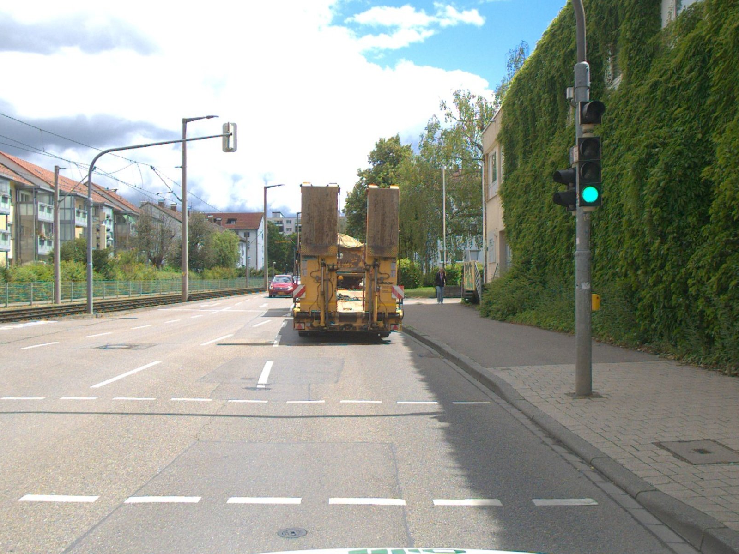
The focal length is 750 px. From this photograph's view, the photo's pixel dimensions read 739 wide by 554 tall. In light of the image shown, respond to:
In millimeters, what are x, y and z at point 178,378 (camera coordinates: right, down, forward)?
(-2902, 1474, 11365)

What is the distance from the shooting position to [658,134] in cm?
1296

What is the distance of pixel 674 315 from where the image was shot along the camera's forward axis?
1284 centimetres

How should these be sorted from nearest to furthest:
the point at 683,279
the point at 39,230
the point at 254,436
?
the point at 254,436 < the point at 683,279 < the point at 39,230

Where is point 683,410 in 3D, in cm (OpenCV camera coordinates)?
(337, 137, 802)

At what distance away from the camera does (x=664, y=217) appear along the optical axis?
41.0 ft

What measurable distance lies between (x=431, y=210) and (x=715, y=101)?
37.1m

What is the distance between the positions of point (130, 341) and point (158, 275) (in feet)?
169

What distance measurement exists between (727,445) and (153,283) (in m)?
61.5

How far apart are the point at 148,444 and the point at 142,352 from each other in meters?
8.67

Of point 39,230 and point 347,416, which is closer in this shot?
point 347,416

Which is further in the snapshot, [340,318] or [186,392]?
[340,318]

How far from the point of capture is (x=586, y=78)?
30.2 ft

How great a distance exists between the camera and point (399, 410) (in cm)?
883

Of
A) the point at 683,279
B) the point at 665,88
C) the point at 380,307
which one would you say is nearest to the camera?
the point at 683,279

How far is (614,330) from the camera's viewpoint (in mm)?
14588

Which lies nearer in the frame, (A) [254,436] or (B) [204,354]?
(A) [254,436]

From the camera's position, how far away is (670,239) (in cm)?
1258

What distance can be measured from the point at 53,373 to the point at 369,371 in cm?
509

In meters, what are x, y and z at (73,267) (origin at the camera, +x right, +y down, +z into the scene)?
(-19.34, -0.62, 48.77)

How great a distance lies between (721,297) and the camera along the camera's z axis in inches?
425

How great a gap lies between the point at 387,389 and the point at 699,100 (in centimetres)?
697

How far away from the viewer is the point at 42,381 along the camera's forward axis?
1100cm
